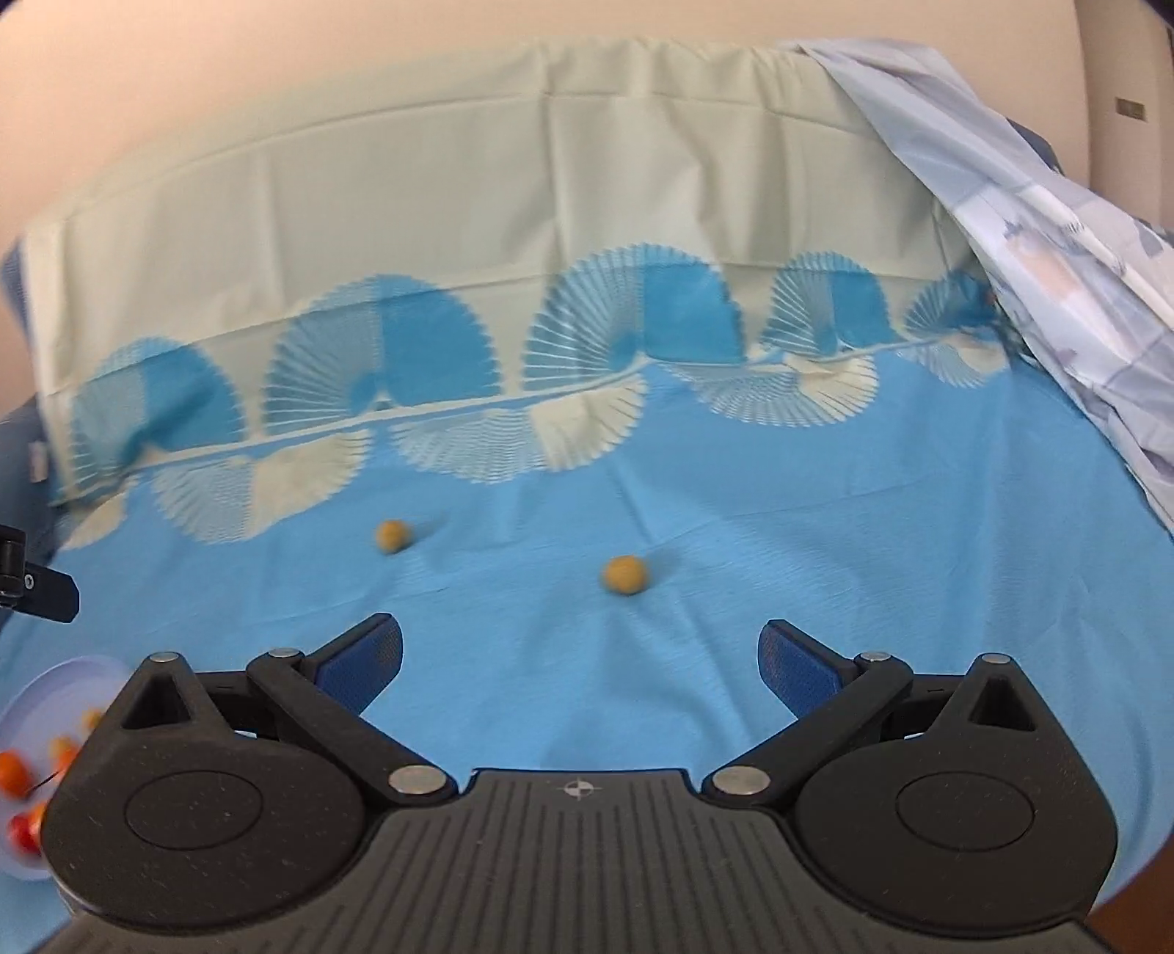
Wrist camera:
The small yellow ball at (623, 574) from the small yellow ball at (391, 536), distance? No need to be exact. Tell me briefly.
About 18 cm.
